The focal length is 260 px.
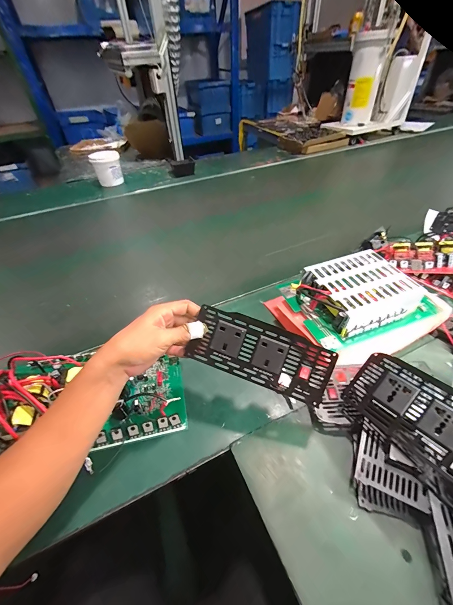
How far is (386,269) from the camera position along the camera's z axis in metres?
0.499

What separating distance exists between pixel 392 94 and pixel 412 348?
63.75 inches

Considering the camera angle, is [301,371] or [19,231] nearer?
[301,371]

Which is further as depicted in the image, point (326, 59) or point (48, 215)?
point (326, 59)

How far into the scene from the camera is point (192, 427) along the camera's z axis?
0.417m

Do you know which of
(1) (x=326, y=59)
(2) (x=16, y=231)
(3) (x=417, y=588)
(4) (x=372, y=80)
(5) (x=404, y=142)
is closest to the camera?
(3) (x=417, y=588)

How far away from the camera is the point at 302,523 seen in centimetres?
33.1

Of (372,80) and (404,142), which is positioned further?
(404,142)

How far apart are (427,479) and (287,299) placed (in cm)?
32.8

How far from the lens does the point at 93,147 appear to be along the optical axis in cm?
152.3

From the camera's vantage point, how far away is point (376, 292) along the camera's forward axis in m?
0.462

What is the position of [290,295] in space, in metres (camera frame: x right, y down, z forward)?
(0.132, -0.015, 0.539)

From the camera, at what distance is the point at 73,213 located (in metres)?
1.078

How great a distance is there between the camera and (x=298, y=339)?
34.7 cm

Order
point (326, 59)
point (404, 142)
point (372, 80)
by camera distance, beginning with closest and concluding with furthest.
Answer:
point (372, 80) < point (404, 142) < point (326, 59)

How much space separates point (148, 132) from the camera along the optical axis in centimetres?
147.9

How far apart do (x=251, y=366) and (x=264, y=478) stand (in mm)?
161

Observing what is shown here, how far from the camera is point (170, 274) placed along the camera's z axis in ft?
2.193

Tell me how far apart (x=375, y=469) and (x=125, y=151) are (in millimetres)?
1828

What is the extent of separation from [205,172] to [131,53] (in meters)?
0.519

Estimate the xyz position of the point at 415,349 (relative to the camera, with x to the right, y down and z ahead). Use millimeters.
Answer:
(360, 89, 498)

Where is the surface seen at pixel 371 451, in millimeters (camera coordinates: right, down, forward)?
(193, 197, 347)

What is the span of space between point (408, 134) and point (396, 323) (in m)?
1.714
